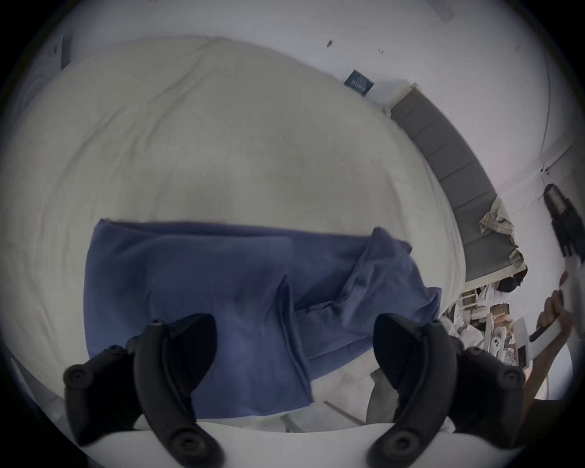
How far off is the spot at pixel (x=410, y=361) from whoever took this picture? Reply in plain English.
Answer:
The camera depth at the spot at pixel (x=410, y=361) is 5.1 centimeters.
Compute the norm of the vector from the spot at pixel (x=313, y=308) to the spot at pixel (x=268, y=126). Reply in plain English.
Answer:
A straight line from the spot at pixel (x=313, y=308) to the spot at pixel (x=268, y=126) would be 27.7 centimeters long.
Based on this photo, what's the distance between the spot at pixel (x=143, y=279) and the spot at pixel (x=277, y=157)? Reply in plain English.
Answer:
Taking depth into account, the spot at pixel (x=143, y=279) and the spot at pixel (x=277, y=157) are 22.4 centimeters apart.
Report the depth value at the spot at pixel (x=277, y=157). Reply in plain English.
Answer:
The depth of the spot at pixel (x=277, y=157) is 23.6 centimeters.
The spot at pixel (x=268, y=126) is how far from the camera? Reply in plain English.
Answer:
The distance from the camera to the spot at pixel (x=268, y=126) is 25.0 centimeters.
Find the real distance, not the image one, between the spot at pixel (x=410, y=361) and the spot at pixel (x=229, y=229). Reply in plain English.
Answer:
The vector from the spot at pixel (x=410, y=361) to the spot at pixel (x=229, y=229) has a length of 17.7 centimeters.
Tell me the distance between the camera and the spot at pixel (x=143, y=279). Reply in plain English.
Answer:
The camera is separated from the spot at pixel (x=143, y=279) by 11.2 centimeters.
Which of these two is further from the camera: the spot at pixel (x=229, y=229), the spot at pixel (x=322, y=246)? Reply in plain English.
Answer:
Of the spot at pixel (x=229, y=229) and the spot at pixel (x=322, y=246), the one farther from the camera is the spot at pixel (x=322, y=246).
